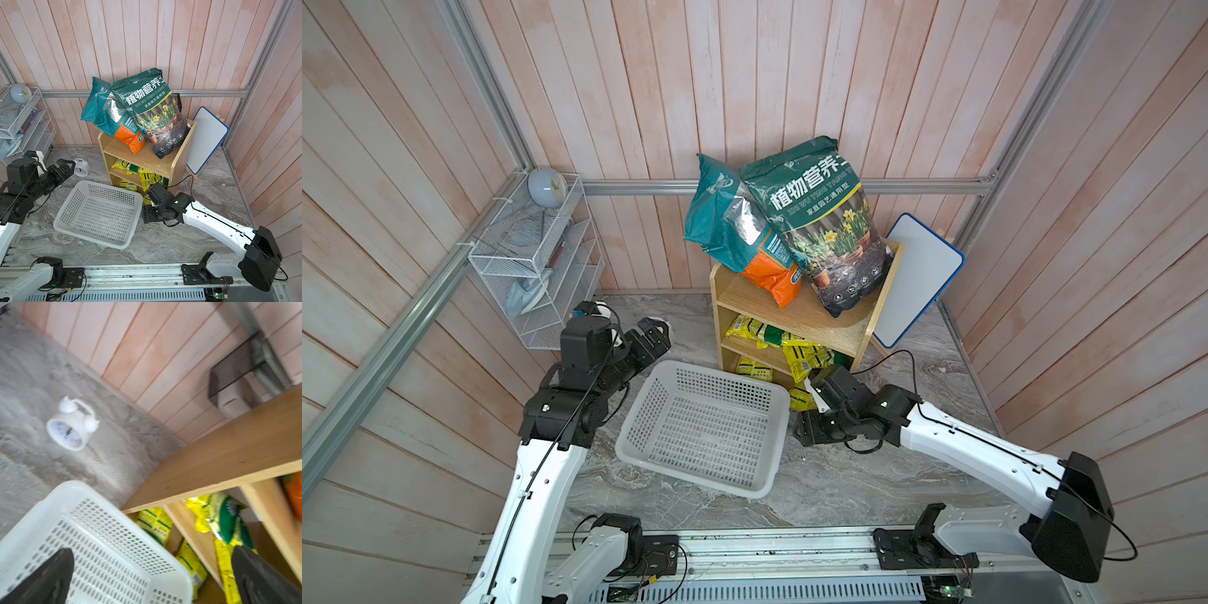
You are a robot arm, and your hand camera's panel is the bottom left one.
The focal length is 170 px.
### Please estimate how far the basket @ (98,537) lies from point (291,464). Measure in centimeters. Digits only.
36.7

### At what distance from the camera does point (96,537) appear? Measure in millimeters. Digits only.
373

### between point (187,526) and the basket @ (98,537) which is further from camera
basket @ (98,537)

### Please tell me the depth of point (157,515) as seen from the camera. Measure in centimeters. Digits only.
42.9

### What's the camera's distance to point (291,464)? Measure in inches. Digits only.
6.6

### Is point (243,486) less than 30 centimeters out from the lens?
yes

